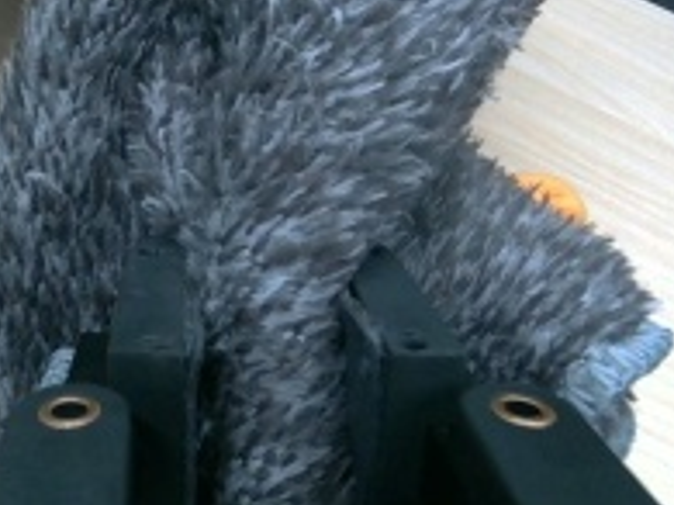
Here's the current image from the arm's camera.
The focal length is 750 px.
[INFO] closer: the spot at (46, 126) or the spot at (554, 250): spot at (46, 126)
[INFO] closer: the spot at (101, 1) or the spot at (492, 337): spot at (101, 1)
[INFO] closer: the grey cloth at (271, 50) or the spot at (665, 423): grey cloth at (271, 50)
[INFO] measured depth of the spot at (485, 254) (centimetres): 11
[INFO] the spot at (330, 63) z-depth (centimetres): 9
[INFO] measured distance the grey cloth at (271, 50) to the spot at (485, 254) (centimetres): 4
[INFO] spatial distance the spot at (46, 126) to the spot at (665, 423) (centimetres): 29
